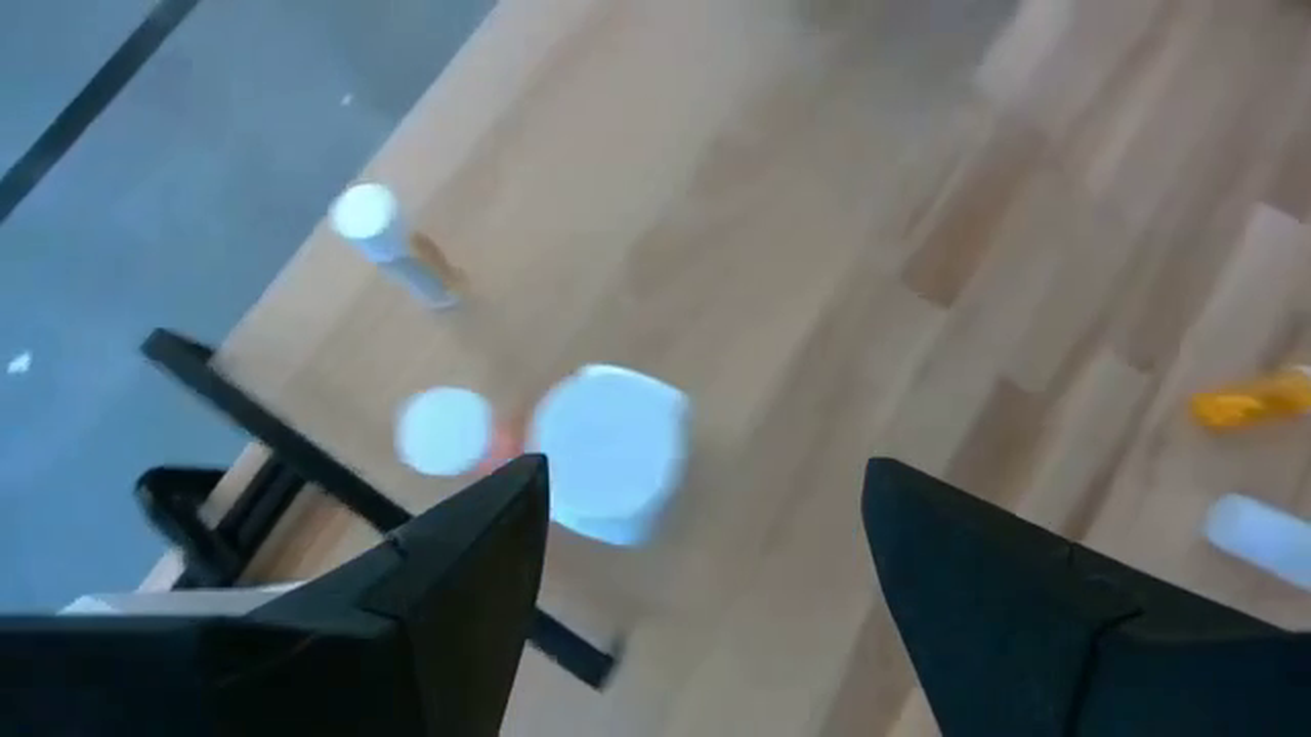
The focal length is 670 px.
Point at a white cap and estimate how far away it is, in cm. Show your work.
Pixel: (443, 422)
Edge pixels: (396, 431), (492, 431)
Size in pixels = 492 − 396 = 96 px
Actual size ≈ 2.8 cm
Depth = focal length × actual size ÷ size in pixels = 670 × 2.8 ÷ 96 = 19.5 cm
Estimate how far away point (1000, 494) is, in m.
0.389
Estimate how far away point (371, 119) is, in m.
1.397
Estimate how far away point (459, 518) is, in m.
0.081
